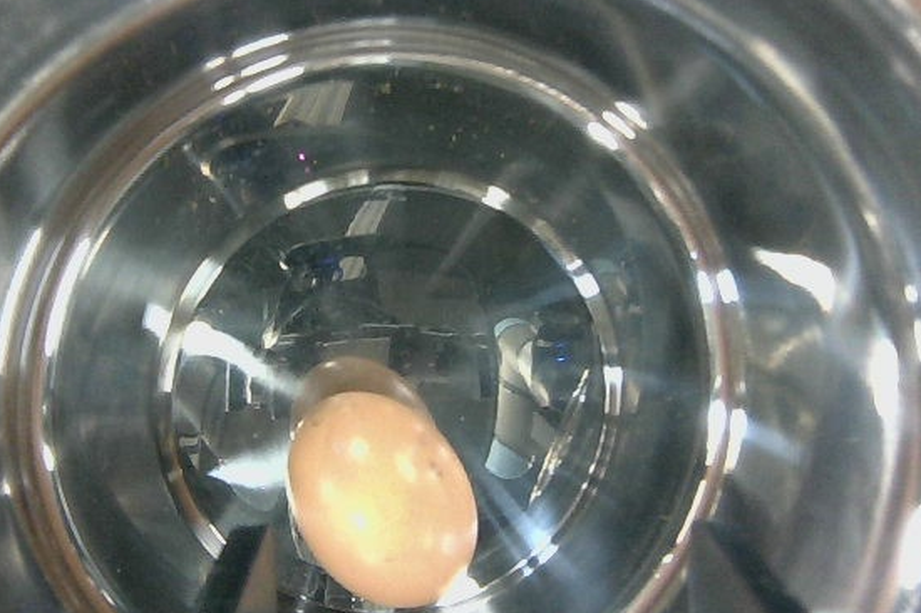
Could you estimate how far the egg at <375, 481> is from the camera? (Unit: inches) It's about 7.6 inches away.
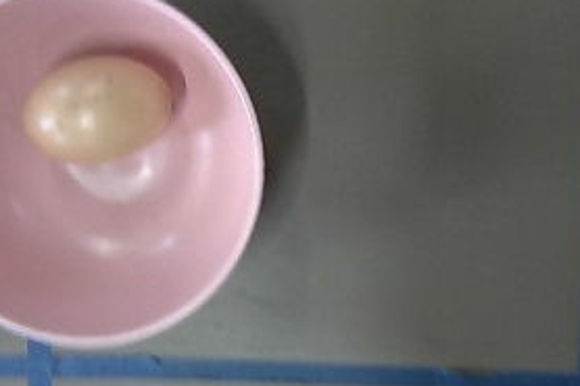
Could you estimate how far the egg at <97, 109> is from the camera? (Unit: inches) It's about 14.9 inches away.
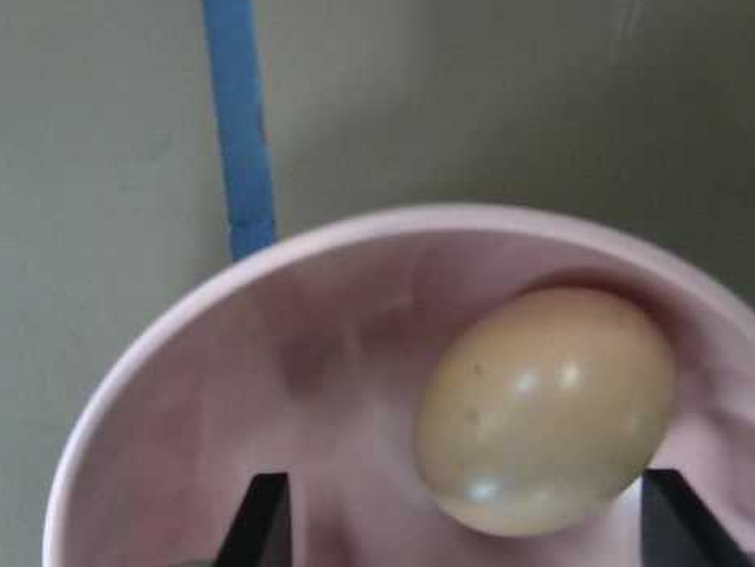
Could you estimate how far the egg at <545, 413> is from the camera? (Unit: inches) It's about 5.4 inches away.
